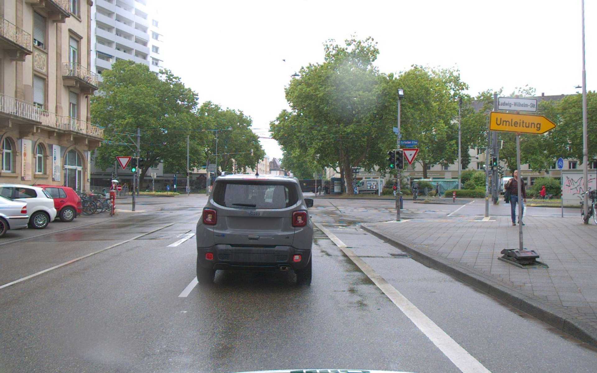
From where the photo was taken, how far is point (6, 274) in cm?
911

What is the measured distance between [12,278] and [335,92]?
190 feet

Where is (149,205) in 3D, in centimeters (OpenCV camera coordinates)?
(-1143, 155, 3726)

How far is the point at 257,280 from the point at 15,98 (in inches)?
1019

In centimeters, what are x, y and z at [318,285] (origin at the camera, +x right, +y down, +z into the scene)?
(21, 136, 702)

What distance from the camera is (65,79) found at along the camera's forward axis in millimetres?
33450

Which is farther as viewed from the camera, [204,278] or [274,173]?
[274,173]

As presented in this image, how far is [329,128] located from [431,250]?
54583mm

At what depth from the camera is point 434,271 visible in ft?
30.8

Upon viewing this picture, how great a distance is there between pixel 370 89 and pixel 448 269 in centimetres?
5728

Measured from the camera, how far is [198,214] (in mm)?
7104

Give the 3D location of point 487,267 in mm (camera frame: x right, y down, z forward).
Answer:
(3318, 1446, 9034)

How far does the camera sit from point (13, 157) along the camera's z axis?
90.1ft

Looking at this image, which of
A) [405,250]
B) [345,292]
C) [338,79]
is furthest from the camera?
[338,79]

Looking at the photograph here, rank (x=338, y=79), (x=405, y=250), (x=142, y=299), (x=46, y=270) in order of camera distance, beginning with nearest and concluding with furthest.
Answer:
(x=142, y=299) < (x=46, y=270) < (x=405, y=250) < (x=338, y=79)

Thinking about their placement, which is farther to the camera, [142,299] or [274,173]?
[274,173]

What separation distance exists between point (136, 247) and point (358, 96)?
2060 inches

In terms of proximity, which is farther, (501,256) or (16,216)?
(16,216)

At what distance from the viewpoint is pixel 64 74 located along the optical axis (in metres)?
33.7

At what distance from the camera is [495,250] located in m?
11.2

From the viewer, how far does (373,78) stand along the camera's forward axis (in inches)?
2578

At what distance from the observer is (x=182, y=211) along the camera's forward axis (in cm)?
696

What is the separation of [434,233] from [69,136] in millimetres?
26494
